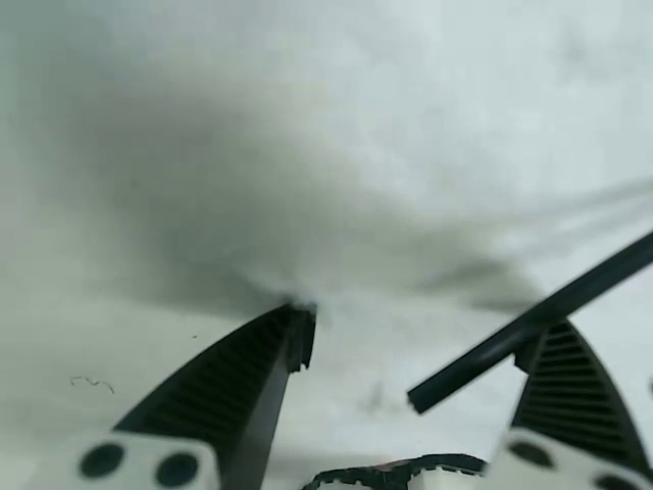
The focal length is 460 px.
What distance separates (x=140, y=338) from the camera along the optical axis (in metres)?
0.188

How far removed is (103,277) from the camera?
161mm

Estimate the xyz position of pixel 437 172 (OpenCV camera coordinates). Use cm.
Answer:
(3.1, -1.8, 12.4)

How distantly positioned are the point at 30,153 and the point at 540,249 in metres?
0.150

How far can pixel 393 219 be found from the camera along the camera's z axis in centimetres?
13.7

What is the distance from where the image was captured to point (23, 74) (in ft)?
0.356

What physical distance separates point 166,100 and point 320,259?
0.067 metres

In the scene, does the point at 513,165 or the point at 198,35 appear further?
the point at 513,165

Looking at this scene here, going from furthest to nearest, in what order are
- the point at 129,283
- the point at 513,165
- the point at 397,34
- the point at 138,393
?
1. the point at 138,393
2. the point at 129,283
3. the point at 513,165
4. the point at 397,34

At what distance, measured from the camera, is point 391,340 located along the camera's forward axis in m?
0.185

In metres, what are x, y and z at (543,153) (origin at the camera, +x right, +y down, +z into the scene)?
(0.057, -0.022, 0.119)

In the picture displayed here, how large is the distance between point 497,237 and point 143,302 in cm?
12.5

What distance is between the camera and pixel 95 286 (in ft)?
0.540

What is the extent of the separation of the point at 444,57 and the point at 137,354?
0.548 feet

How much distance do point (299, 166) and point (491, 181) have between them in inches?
2.06

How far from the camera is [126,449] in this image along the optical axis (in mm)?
75

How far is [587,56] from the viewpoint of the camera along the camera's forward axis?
0.101m

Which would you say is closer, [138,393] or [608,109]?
[608,109]

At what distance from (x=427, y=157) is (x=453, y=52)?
0.028 m

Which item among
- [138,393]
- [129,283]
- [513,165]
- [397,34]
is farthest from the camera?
[138,393]

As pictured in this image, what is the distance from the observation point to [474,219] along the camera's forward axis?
5.37 inches

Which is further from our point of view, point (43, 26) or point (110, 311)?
point (110, 311)

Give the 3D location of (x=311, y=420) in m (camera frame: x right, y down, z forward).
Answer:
(-0.004, 0.092, 0.235)
